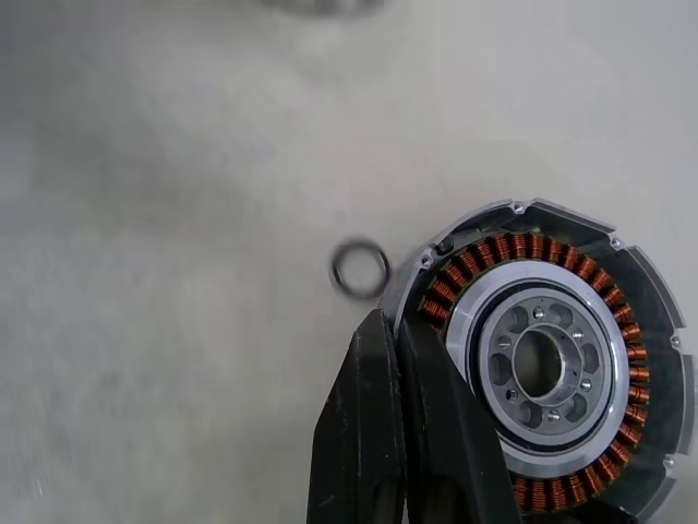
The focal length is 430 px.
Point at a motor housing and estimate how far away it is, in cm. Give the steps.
Position in the image: (545, 365)
Edge pixels: (464, 217), (667, 498)
Span in the image = sqrt((667 - 464)^2 + (498 - 217)^2) = 347 px
True span: about 8.3 cm
Distance from the camera = focal length * true span / span in the image = 430 * 8.3 / 347 = 10.3 cm
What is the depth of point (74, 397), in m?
0.10
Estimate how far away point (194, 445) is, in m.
0.10
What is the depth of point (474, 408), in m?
0.07
